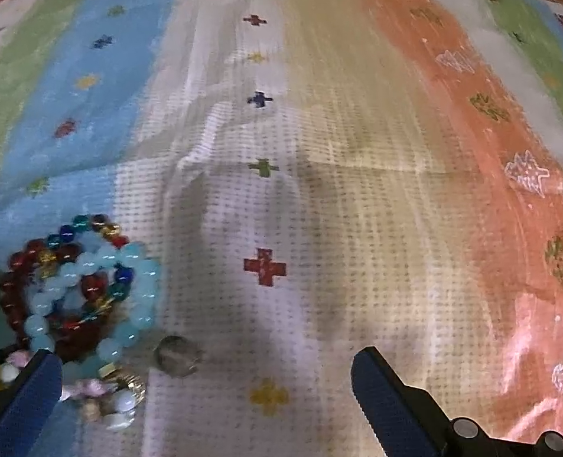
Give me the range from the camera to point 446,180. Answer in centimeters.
20.2 cm
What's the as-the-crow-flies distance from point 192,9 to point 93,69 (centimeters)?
11.6 cm
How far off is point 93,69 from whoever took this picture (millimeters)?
259 mm
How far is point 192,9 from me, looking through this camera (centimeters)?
30.1 cm
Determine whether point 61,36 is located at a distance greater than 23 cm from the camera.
Yes
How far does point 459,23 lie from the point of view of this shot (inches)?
12.8 in
